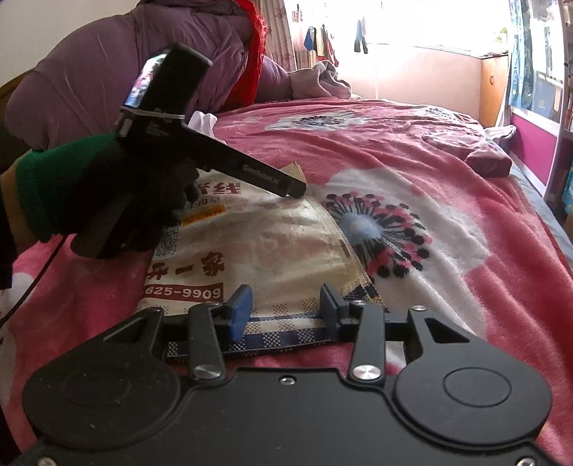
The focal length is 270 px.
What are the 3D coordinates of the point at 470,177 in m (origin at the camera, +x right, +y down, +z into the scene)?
(0.211, -0.064, 0.252)

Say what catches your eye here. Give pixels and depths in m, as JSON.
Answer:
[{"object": "tan plastic shopping bag", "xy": [272, 247], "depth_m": 0.199}, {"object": "folded pink cloth", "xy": [485, 160], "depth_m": 0.276}, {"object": "pink flowered blanket", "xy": [413, 149], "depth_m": 0.351}]

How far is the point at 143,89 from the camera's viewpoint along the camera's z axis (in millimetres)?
145

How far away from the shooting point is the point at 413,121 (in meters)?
0.520

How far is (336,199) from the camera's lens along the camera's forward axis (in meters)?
0.254

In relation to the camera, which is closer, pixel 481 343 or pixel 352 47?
pixel 481 343

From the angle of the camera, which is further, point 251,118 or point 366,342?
point 251,118

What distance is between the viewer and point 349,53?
2653 mm

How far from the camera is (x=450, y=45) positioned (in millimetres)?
2218

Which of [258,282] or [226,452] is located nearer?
[226,452]

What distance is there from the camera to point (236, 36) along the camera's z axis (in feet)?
2.244

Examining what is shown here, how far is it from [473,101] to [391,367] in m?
3.654

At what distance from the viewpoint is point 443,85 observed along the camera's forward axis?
99.24 inches

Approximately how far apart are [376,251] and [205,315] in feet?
0.434

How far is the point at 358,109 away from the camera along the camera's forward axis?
27.72 inches

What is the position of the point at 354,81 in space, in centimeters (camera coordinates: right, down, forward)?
(84.1, -186.7, 287.9)

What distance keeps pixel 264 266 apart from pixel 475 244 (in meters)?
0.162

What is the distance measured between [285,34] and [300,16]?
0.738 meters
